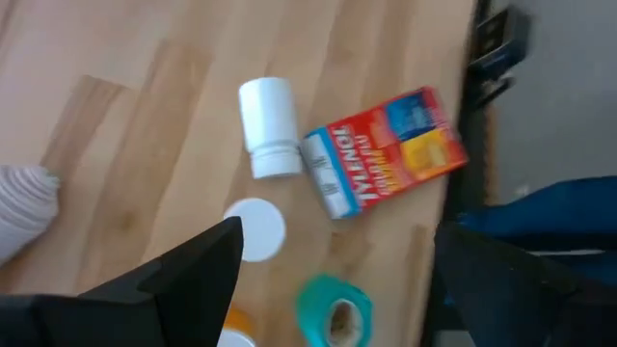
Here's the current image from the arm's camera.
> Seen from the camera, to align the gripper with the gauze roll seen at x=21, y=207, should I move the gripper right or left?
Left
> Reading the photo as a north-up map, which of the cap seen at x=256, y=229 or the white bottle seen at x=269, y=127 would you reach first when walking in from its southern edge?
The cap
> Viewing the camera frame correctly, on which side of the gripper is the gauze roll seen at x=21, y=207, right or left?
Left
